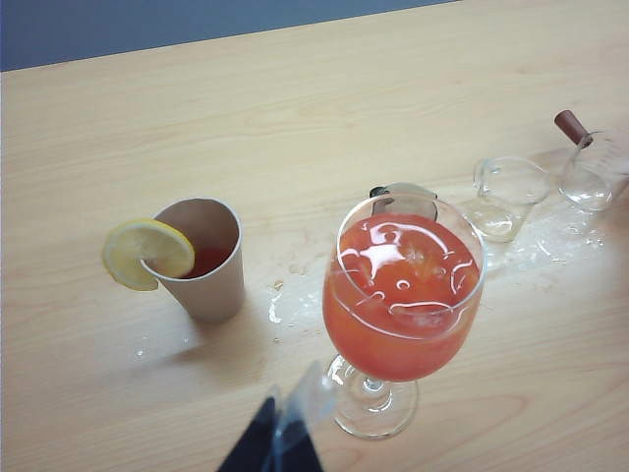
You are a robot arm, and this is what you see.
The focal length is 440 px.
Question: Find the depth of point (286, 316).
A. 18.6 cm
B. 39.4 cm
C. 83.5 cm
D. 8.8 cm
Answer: B. 39.4 cm

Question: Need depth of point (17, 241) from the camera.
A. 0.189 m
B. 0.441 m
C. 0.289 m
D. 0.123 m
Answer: B. 0.441 m

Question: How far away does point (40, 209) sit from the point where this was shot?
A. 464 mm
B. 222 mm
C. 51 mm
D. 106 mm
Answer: A. 464 mm

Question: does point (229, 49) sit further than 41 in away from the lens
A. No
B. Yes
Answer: A. No

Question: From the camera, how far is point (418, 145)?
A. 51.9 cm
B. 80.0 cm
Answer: A. 51.9 cm

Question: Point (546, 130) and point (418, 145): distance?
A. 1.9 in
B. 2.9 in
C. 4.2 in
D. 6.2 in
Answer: D. 6.2 in

